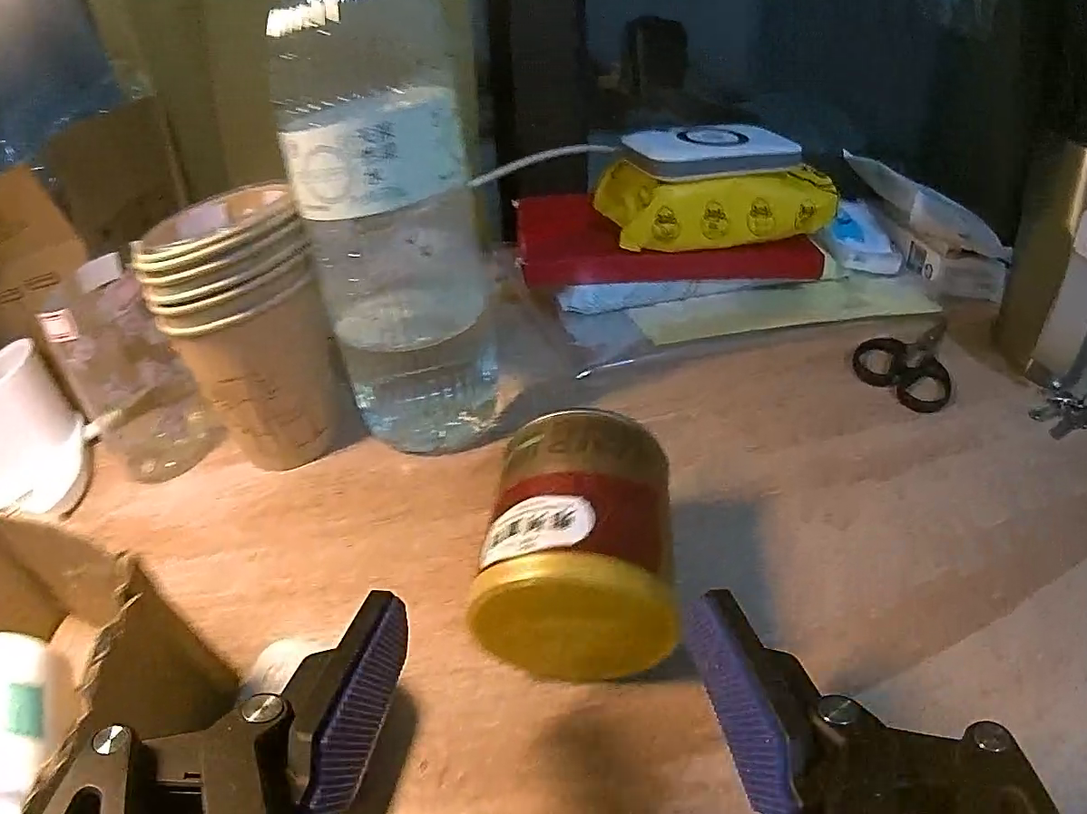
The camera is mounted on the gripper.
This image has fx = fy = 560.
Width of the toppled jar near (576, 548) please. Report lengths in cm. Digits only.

4.9

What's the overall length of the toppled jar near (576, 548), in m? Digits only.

0.079

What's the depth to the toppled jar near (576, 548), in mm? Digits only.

126

